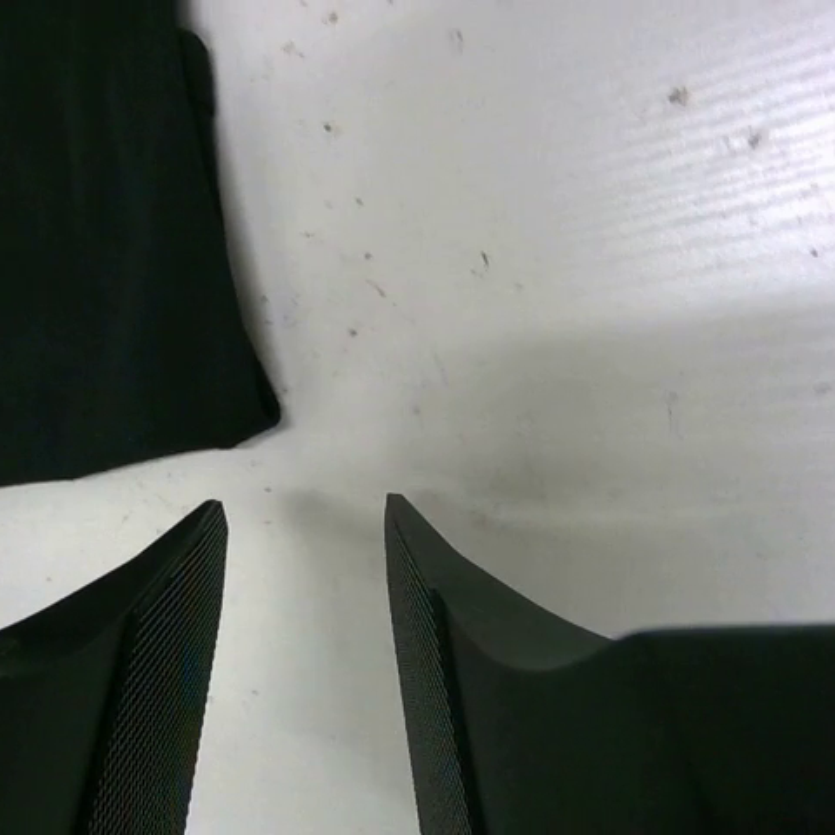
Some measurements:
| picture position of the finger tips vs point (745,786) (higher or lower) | higher |
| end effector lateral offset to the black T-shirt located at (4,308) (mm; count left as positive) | 100 |
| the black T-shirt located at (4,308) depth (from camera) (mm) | 223 |
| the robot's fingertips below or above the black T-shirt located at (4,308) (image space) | below |
